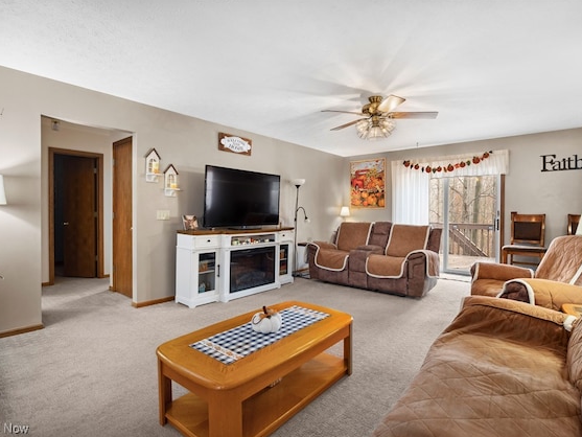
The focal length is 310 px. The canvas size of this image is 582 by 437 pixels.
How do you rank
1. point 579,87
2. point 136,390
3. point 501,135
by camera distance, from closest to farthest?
point 136,390 < point 579,87 < point 501,135

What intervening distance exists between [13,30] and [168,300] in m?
2.87

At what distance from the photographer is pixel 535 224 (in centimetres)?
452

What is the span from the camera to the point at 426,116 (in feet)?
9.93

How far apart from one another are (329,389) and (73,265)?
5.08m

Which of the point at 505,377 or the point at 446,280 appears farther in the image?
the point at 446,280

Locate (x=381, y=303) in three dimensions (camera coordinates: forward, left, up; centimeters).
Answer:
(373, -112, -104)

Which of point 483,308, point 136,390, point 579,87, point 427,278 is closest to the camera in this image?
point 483,308

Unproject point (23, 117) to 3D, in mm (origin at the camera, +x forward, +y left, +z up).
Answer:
(2901, 2401, 909)

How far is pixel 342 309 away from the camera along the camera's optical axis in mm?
3522

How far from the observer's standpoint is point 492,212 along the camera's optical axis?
5.18 meters

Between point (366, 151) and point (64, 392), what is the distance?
18.2ft

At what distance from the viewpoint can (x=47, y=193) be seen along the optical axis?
4.55 meters

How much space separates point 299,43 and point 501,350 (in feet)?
7.39

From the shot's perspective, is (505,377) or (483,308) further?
(483,308)

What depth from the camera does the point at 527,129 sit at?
434 centimetres

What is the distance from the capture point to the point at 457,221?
18.2 ft

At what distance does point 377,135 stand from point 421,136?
75.6 inches

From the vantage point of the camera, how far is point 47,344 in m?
2.65

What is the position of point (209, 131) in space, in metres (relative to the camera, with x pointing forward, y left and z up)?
(4.26, 1.10, 1.19)

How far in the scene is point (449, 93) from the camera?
3.09m

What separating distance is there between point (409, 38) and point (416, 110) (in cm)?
163

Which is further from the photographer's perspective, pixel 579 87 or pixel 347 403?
pixel 579 87
